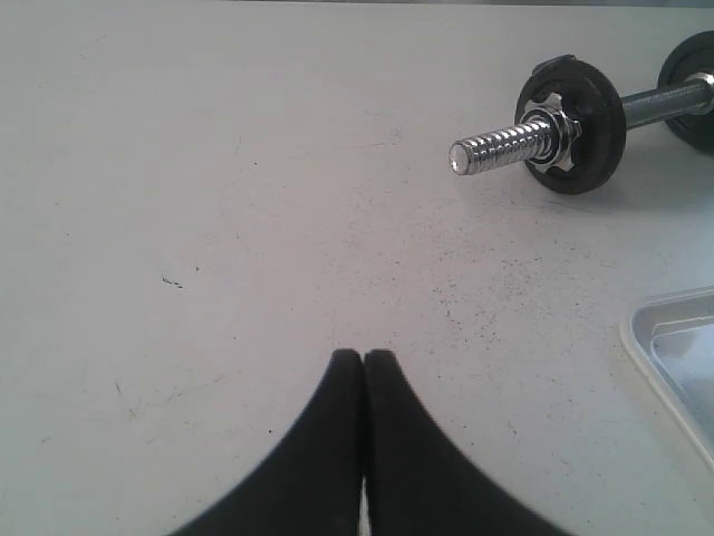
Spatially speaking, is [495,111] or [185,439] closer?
[185,439]

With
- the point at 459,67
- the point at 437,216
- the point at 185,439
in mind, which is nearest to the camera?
the point at 185,439

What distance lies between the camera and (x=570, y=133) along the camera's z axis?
0.350 m

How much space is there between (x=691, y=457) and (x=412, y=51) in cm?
45.5

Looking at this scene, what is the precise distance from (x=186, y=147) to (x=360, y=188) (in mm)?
130

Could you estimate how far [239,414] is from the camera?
0.798ft

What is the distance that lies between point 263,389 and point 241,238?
0.106 m

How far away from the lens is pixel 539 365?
0.903 feet

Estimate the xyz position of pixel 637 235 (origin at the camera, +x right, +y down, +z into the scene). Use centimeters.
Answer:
(18.7, -0.5, 36.6)

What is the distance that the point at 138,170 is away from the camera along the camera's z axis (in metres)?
0.372

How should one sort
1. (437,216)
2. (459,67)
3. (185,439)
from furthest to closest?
(459,67) → (437,216) → (185,439)

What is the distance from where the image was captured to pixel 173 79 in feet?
1.571

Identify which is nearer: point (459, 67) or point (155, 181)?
point (155, 181)

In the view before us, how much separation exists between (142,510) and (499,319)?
0.190 m

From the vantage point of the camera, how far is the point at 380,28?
62.3cm

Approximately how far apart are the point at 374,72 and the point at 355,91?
0.049 metres

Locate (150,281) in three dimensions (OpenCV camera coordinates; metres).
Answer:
(-0.110, 0.021, 0.297)

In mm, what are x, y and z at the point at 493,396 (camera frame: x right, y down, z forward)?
(65, 72, 259)

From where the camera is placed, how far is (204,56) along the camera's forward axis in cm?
52.3

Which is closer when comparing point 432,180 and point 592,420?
point 592,420

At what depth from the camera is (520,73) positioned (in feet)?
1.826

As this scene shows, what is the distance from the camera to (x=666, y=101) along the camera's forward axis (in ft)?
1.314

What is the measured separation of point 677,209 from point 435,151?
175 millimetres
